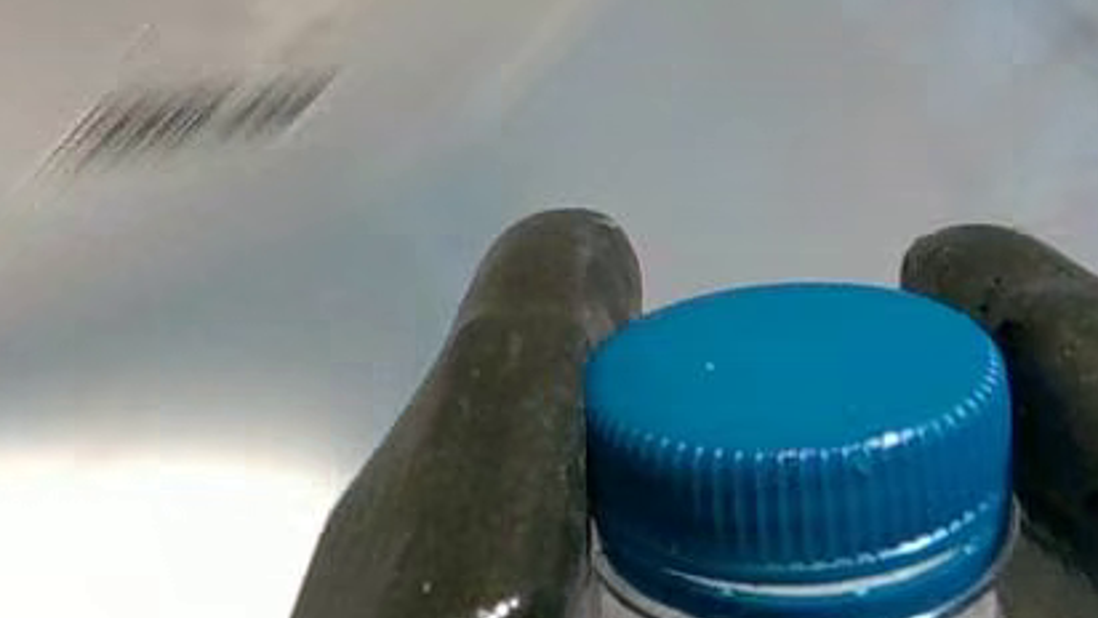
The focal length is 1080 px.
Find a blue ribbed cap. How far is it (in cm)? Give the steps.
Pixel: (798, 443)
Edge pixels: (590, 459), (1008, 459)
Size in pixels = 1008 - 590 = 418 px
Real size ≈ 2.6 cm
Depth = focal length × real size / size in pixels = 1080 × 2.6 / 418 = 6.7 cm
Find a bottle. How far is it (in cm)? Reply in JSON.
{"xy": [806, 510], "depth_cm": 6.2}
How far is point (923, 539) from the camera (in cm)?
6.4
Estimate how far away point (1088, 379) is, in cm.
6.9
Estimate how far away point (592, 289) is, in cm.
8.2
